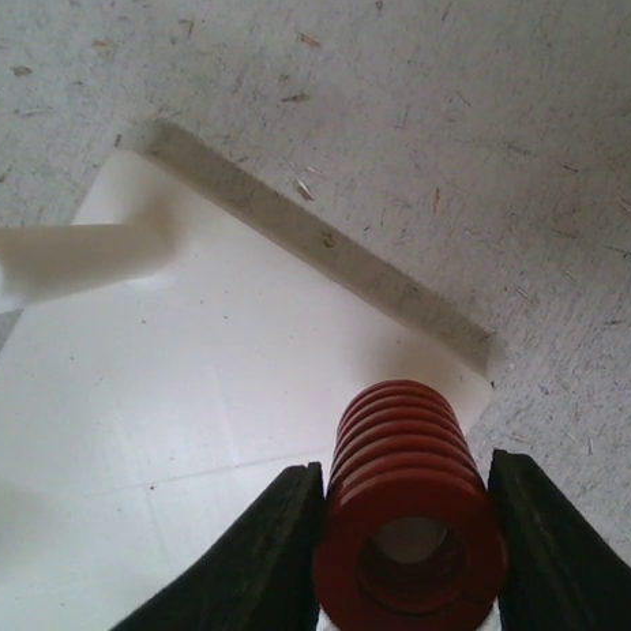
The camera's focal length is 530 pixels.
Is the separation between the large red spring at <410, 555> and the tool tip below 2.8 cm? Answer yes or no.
yes
